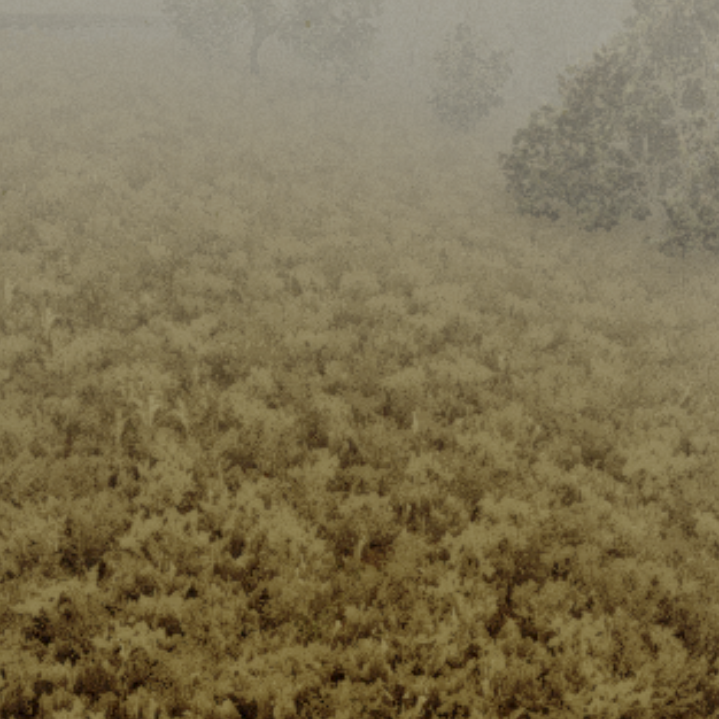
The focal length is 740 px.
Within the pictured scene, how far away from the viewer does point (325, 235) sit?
50.0 ft

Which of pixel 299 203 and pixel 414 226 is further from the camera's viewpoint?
pixel 299 203

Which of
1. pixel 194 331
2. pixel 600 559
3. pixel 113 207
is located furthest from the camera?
pixel 113 207

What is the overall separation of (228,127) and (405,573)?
58.2 ft

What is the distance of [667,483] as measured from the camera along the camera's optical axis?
7696 mm

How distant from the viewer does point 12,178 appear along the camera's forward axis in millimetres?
15727

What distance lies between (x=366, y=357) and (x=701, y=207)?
1017 cm

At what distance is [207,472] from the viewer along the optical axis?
23.7 feet

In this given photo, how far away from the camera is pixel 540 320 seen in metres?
12.0

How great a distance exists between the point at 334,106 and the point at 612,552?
25350 mm

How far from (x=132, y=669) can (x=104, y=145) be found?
653 inches

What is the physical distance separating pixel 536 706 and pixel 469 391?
4802mm

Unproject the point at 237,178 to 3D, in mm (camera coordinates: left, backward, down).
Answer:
(2390, -16828, -3629)

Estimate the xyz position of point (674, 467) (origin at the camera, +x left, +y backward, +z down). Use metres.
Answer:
(-3.53, -7.74, 1.19)

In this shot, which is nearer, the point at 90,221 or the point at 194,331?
the point at 194,331

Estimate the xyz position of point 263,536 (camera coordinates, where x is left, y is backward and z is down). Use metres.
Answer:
(0.83, -6.50, 1.58)

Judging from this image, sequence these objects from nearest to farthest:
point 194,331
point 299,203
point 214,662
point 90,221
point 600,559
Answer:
1. point 214,662
2. point 600,559
3. point 194,331
4. point 90,221
5. point 299,203

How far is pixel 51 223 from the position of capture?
47.2 ft

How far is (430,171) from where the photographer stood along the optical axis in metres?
21.1

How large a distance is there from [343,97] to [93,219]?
63.1 ft

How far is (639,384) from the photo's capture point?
10.6 metres

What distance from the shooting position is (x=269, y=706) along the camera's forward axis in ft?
16.4
